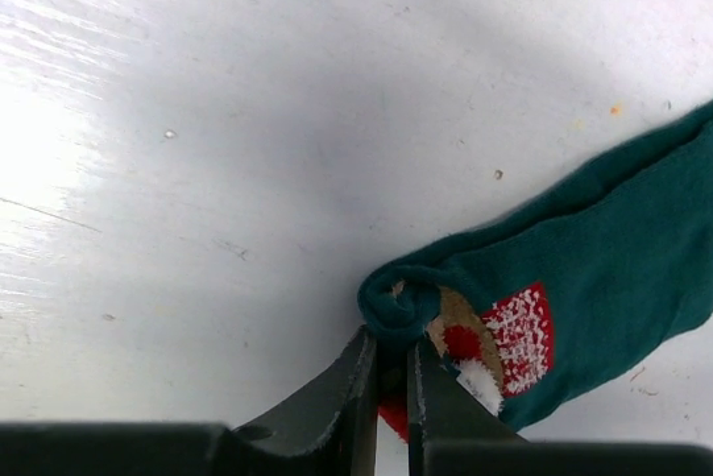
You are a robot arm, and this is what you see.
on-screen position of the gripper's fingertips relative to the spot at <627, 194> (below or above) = below
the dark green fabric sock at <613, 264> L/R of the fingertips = right
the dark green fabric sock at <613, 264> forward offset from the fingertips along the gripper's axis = 33 millimetres
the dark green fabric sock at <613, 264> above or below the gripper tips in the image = above
